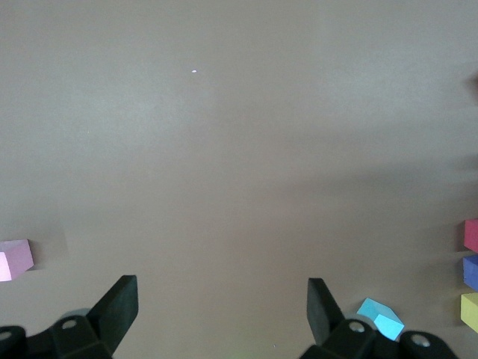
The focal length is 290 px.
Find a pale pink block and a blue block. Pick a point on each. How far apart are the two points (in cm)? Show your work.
Pale pink block: at (16, 254), depth: about 56.8 cm
Blue block: at (382, 315), depth: about 58.1 cm
Difference in the image plane: about 74.3 cm
Depth difference = 58.1 - 56.8 = 1.3 cm
Distance = sqrt(difference in the image plane^2 + depth difference^2) = sqrt(74.3^2 + 1.3^2) = 74.3 cm
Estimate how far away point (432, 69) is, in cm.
53.9
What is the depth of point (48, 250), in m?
0.60
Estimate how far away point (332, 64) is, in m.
0.54
